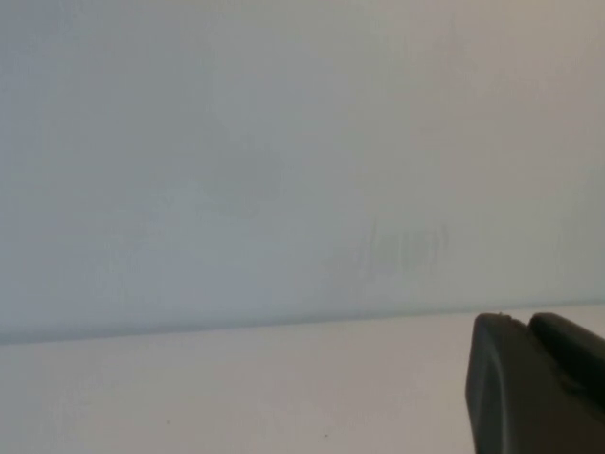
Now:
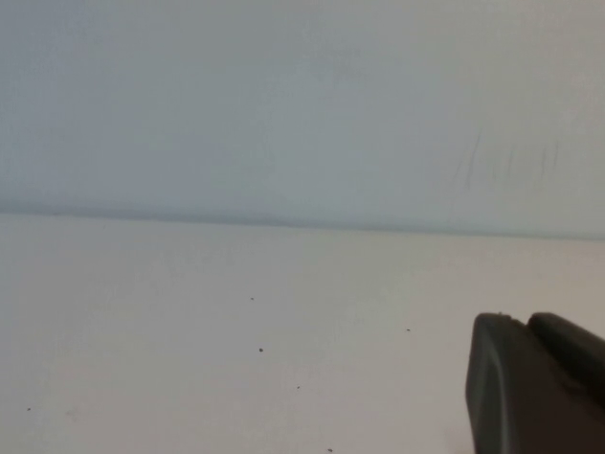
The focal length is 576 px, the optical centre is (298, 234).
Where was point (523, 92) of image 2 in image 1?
[408, 187]
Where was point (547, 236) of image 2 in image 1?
[448, 313]
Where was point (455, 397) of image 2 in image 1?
out of view
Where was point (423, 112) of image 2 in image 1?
[321, 211]
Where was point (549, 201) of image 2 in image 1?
[446, 281]
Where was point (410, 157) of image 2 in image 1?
[314, 253]
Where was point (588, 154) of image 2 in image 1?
[474, 237]
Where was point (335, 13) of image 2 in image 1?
[229, 130]
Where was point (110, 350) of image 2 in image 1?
out of view
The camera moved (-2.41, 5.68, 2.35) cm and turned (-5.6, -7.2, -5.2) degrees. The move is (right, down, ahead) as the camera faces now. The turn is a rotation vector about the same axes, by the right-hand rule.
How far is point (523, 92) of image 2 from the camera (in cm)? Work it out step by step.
In image 1: (408, 187)
Lens distortion: small
With the camera's turn undone = (408, 187) rotated by (5.6, 7.2, 5.2) degrees = (494, 141)
Parallax in y = 141 - 92 = 49 px
Pixels from centre = 141 - 234 = -93 px
Depth = (focal length * move down - pixels from centre * move ahead) / parallax = (576 * 5.68 - (-93) * 2.35) / 49 = (3271.68 - (-218.55)) / 49 = 3490.23 / 49 = 71.2 cm
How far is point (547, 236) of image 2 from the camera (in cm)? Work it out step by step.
In image 1: (448, 313)
Lens distortion: small
With the camera's turn undone = (448, 313) rotated by (5.6, 7.2, 5.2) degrees = (521, 275)
Parallax in y = 275 - 236 = 39 px
Pixels from centre = 275 - 234 = 41 px
Depth = (focal length * move down - pixels from centre * move ahead) / parallax = (576 * 5.68 - 41 * 2.35) / 39 = (3271.68 - 96.35) / 39 = 3175.33 / 39 = 81.4 cm
